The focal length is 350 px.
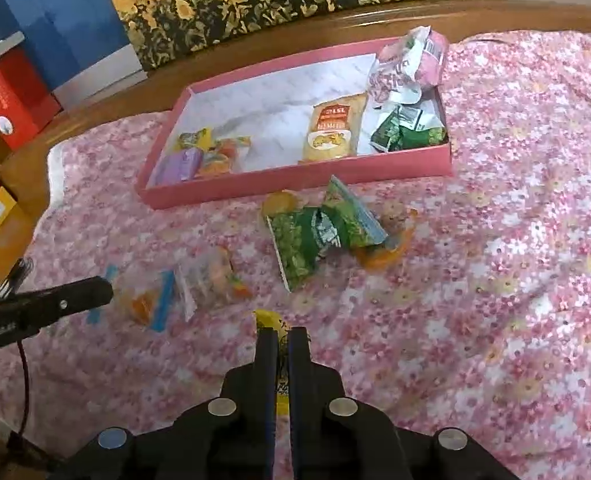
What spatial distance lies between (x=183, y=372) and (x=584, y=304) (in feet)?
0.780

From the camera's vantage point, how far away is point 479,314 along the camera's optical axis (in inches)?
6.51

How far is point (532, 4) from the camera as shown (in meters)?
0.262

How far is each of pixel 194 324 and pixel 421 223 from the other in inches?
6.35

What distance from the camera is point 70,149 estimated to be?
1.397 ft

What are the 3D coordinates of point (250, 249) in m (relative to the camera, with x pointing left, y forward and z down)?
(0.032, 0.249, 0.007)

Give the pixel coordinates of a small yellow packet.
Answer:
(283,389)

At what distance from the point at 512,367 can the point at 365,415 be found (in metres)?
0.114

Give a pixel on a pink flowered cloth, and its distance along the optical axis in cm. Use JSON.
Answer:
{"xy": [540, 263], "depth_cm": 16.8}

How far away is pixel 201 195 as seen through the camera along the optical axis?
297 millimetres

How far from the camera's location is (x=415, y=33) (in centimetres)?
24.2

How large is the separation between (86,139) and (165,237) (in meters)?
0.275

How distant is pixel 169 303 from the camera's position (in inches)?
9.44

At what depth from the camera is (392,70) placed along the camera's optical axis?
0.259m

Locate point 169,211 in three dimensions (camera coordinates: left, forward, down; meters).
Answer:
(0.118, 0.312, -0.026)

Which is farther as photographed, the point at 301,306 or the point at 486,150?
the point at 486,150

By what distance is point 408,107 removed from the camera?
0.838 feet

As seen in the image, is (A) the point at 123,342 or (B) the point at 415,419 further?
(A) the point at 123,342

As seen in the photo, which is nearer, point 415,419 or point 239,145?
point 415,419
